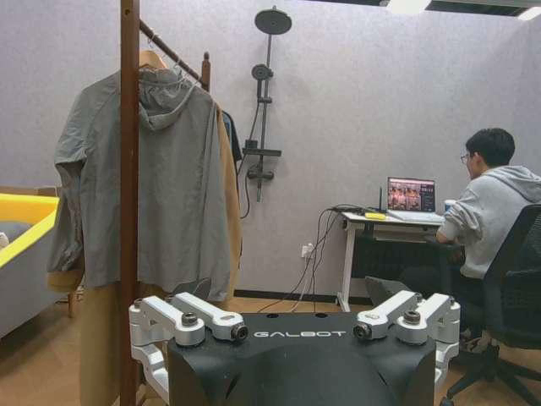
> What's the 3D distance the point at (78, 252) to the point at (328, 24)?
Approximately 2.14 metres.
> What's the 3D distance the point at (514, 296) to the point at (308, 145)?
Approximately 1.51 metres.
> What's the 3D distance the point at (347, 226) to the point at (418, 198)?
Approximately 0.53 metres.
